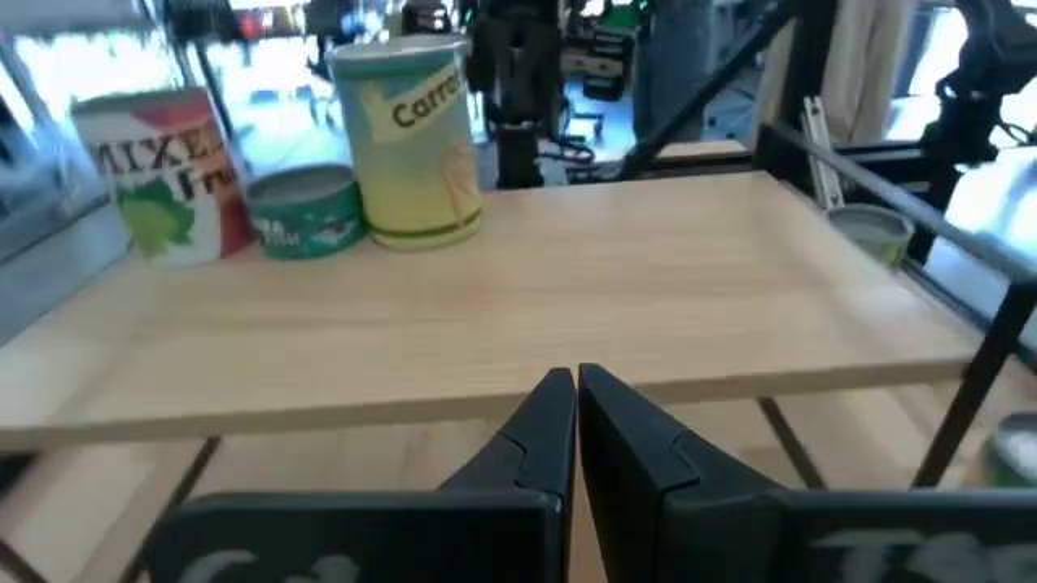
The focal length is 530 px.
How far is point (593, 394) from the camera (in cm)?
8.9
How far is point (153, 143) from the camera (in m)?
0.25
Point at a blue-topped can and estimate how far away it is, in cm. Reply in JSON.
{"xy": [397, 78], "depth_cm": 23.7}
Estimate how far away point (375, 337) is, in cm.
23.3
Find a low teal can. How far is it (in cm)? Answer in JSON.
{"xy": [303, 200], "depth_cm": 26.6}
